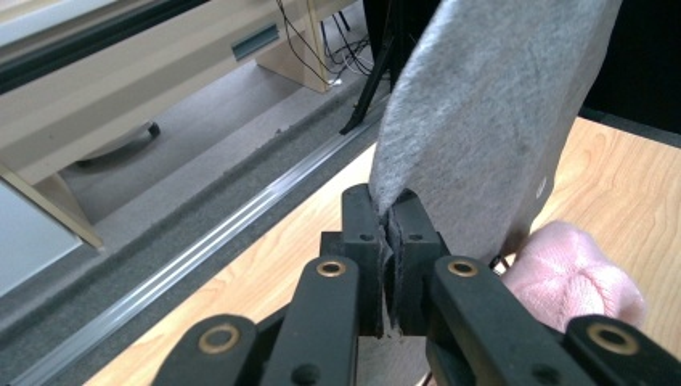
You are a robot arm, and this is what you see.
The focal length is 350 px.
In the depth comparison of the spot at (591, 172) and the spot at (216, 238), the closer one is the spot at (591, 172).
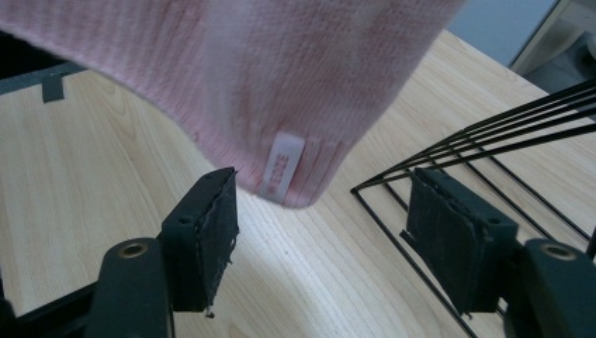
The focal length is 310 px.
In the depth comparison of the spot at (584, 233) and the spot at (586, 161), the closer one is the spot at (584, 233).
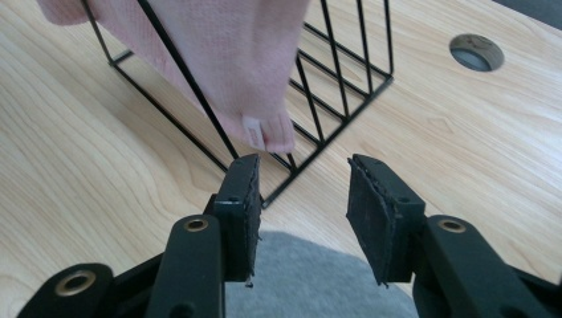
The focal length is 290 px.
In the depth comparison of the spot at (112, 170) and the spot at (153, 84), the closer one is the spot at (112, 170).
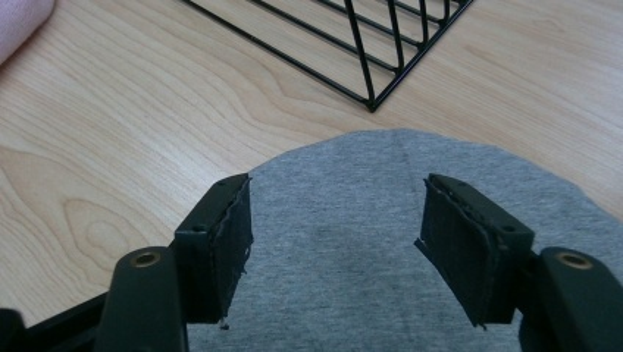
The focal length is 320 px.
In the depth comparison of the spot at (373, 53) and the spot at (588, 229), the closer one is the spot at (588, 229).
